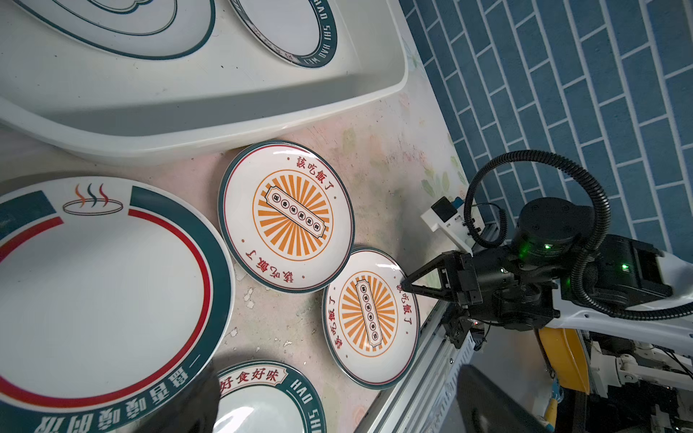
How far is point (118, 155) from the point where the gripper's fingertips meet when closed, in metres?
0.175

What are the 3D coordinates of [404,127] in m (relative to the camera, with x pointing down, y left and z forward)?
(-0.214, -0.141, 0.514)

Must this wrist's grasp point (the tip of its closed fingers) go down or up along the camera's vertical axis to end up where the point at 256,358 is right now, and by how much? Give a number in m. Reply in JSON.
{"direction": "down", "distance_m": 0.072}

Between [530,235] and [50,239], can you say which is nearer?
[50,239]

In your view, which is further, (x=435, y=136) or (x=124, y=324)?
(x=435, y=136)

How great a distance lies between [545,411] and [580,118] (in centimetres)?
71.4

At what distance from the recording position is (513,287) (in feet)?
1.061

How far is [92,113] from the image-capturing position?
209 millimetres

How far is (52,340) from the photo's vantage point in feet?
0.584

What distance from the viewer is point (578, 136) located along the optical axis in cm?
54.0

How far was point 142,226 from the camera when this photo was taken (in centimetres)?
21.9

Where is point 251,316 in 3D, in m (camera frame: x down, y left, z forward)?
(0.082, 0.094, 0.267)

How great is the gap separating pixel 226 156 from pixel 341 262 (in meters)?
0.189

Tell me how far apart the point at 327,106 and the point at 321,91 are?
0.142 metres

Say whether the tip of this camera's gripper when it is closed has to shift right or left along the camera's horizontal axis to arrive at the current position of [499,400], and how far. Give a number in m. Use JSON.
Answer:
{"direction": "right", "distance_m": 0.050}

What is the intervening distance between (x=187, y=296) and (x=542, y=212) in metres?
0.394

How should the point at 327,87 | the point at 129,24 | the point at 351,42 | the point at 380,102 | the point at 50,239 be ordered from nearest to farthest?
1. the point at 50,239
2. the point at 129,24
3. the point at 327,87
4. the point at 351,42
5. the point at 380,102

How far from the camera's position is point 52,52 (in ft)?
0.657

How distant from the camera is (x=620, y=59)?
1.525ft

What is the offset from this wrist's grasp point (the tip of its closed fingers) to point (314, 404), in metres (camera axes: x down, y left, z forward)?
(0.128, 0.025, 0.182)

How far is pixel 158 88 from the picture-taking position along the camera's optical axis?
0.798ft

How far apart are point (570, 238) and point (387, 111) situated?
1.183 feet

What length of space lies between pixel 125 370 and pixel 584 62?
85.2 cm

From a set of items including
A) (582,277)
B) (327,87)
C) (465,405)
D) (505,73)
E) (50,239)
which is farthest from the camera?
(505,73)

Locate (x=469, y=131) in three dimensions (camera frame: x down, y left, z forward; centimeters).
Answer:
(-27.2, -36.8, 67.6)

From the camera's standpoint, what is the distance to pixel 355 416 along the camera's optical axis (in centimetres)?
32.8
